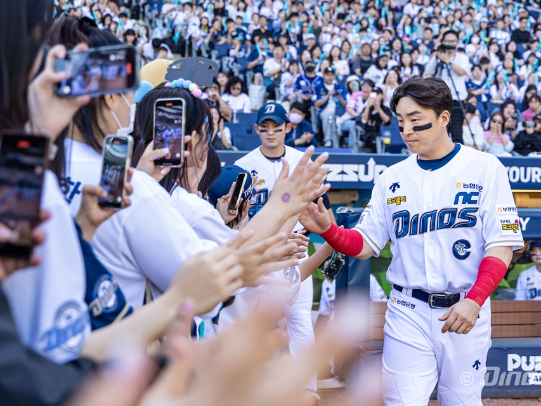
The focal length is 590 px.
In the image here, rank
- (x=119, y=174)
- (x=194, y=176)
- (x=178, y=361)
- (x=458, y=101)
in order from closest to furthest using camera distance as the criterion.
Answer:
(x=178, y=361), (x=119, y=174), (x=194, y=176), (x=458, y=101)

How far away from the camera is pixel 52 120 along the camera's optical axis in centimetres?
118

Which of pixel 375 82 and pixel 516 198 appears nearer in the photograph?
pixel 516 198

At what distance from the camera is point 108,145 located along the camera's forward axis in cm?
160

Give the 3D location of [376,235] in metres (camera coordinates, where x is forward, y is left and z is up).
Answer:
(3.47, -0.63, -0.19)

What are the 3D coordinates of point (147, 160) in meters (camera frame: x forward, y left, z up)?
(2.01, 0.42, 0.14)

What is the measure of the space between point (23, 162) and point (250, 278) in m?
0.61

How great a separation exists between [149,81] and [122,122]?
1383 mm

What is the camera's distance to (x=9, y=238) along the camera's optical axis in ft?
3.17

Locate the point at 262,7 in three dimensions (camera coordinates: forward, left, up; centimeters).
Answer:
(1553, 20, 519)

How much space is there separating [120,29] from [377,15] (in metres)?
7.29

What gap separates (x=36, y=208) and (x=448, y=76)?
39.4 ft

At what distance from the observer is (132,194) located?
1.63m

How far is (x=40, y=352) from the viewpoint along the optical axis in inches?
41.8

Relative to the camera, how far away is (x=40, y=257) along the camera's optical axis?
1.03 meters

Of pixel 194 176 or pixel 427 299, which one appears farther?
pixel 427 299

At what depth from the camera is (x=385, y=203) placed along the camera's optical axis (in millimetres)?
3431

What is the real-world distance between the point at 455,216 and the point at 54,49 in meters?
2.46

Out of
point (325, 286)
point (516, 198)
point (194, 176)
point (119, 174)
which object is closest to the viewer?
point (119, 174)

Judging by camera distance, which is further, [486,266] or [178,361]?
[486,266]

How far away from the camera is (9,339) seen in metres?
0.91

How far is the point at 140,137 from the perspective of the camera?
7.73 feet

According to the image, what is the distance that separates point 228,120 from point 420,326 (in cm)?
742
